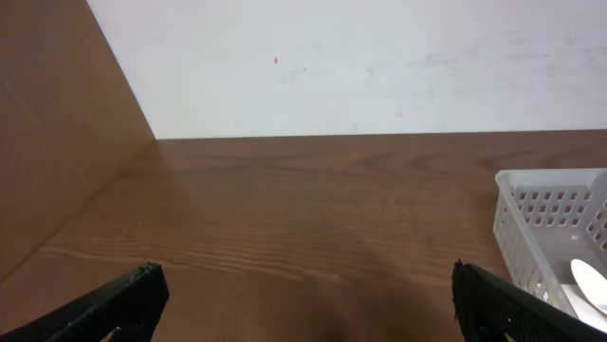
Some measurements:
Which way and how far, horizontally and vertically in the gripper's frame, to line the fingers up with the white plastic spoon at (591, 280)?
0.303 metres to the right, then 0.174 metres down
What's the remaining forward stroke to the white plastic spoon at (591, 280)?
0.170 metres
